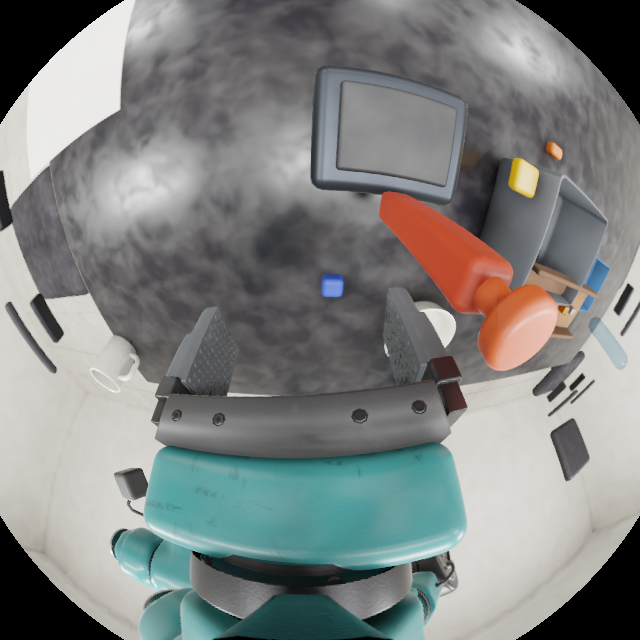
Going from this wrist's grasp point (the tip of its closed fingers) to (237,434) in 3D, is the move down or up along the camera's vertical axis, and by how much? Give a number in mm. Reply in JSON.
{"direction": "down", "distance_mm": 32}

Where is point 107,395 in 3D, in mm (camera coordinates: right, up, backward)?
(-3337, -1185, -2286)

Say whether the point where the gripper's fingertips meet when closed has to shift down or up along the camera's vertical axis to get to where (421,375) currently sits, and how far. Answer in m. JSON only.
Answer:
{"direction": "down", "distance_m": 0.021}

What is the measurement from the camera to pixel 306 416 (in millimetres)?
61

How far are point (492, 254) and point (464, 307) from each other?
0.02m

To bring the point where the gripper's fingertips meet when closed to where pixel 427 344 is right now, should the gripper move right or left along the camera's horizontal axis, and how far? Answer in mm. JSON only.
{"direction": "right", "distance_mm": 52}

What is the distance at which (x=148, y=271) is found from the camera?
0.26 metres

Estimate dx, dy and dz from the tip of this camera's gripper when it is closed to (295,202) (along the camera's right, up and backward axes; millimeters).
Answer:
(-17, 126, -86)

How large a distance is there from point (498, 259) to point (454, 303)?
0.03 metres

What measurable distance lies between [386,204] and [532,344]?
13.6 cm

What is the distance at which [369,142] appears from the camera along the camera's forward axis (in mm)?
133

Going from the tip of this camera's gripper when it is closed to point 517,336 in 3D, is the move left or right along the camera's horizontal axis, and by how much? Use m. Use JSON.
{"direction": "right", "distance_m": 0.065}

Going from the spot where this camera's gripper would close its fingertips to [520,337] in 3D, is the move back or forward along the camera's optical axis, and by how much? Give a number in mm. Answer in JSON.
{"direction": "back", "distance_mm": 84}

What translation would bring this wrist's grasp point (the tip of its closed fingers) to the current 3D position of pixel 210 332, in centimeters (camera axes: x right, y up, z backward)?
(-4.9, -0.5, 2.1)

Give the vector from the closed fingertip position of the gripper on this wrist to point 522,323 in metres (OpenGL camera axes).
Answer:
(0.064, 0.000, 0.087)

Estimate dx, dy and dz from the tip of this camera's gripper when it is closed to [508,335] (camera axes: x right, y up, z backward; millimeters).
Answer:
(61, -3, 84)

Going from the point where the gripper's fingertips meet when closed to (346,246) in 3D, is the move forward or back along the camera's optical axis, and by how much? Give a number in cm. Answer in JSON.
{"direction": "forward", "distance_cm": 12.3}

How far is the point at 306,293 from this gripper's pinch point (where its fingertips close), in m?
0.17

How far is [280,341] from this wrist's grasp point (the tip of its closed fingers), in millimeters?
234

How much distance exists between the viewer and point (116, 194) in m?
0.17
